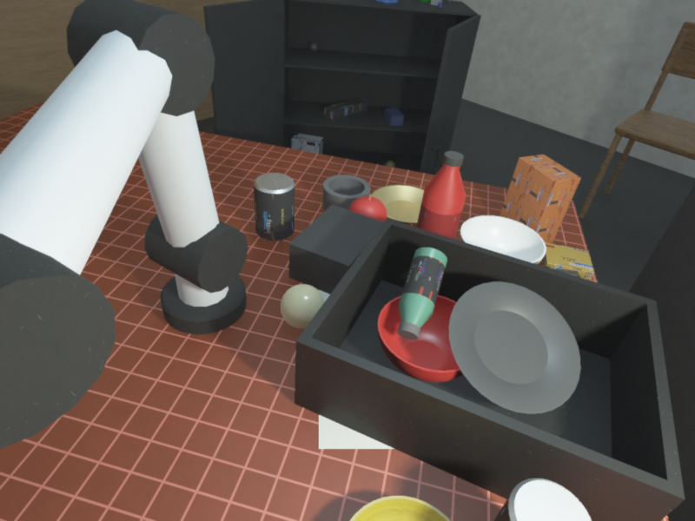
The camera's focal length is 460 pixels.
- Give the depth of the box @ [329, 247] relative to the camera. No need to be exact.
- 75 centimeters
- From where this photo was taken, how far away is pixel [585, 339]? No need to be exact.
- 71 centimeters
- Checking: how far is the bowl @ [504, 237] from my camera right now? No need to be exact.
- 91 centimeters
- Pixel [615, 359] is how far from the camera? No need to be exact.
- 68 centimeters
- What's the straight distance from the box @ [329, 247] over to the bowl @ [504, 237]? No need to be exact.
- 37 centimeters
